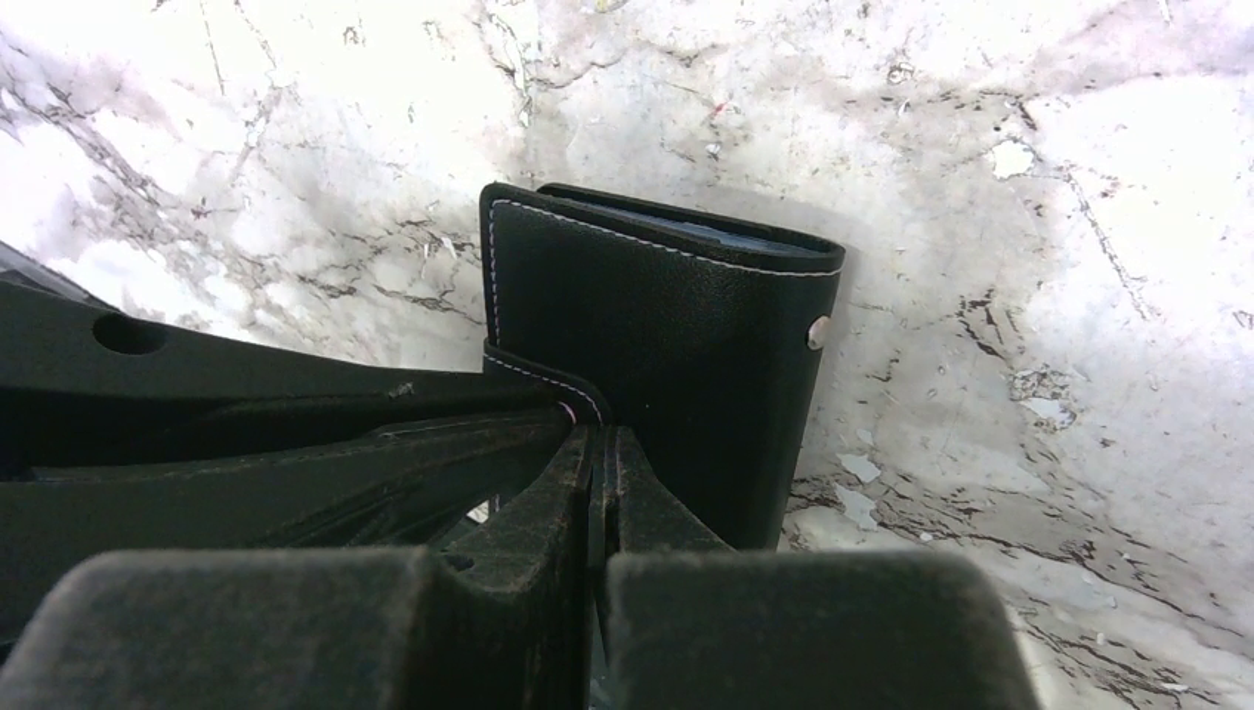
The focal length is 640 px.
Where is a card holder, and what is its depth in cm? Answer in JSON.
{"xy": [660, 303], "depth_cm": 12.5}
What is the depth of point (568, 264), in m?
0.133
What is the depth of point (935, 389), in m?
0.124
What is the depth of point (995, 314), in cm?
11.3
